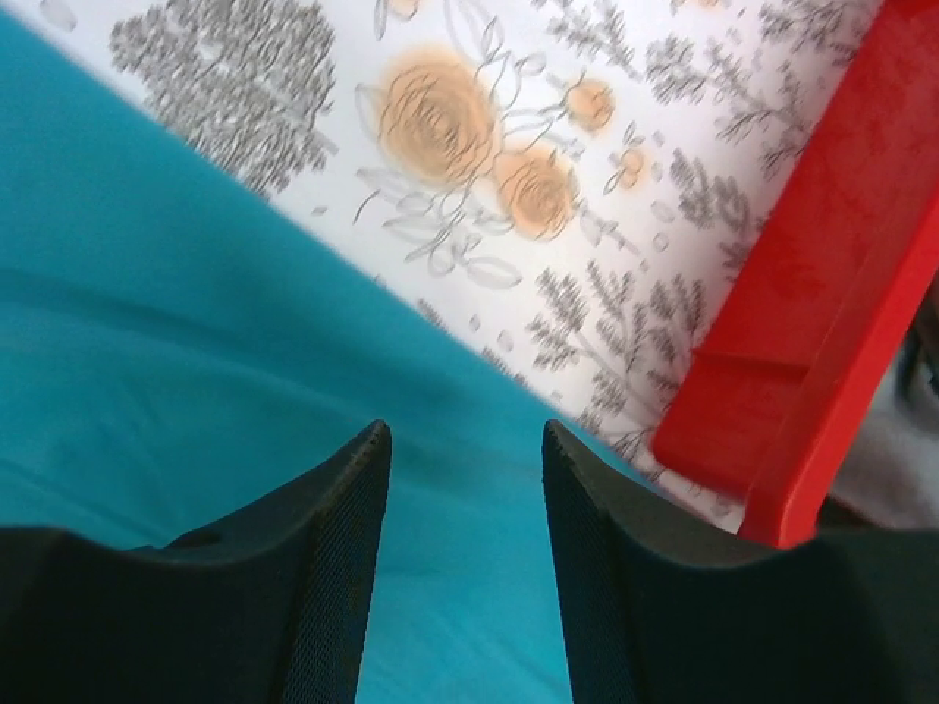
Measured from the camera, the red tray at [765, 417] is 0.180 m away.
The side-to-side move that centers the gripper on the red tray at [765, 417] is 0.094 m right.
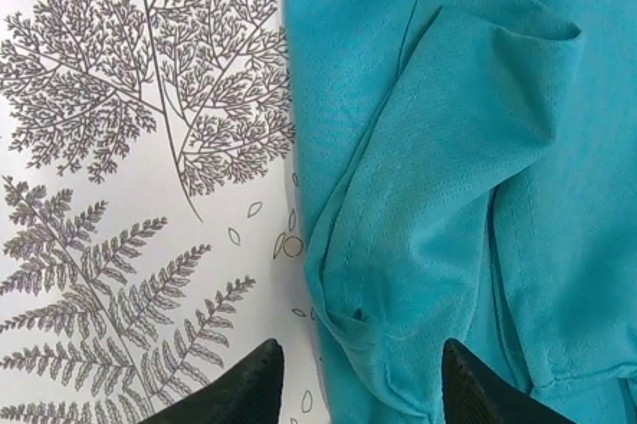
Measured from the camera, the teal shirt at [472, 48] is 0.195 m away.
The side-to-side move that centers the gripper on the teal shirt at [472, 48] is 0.038 m right.
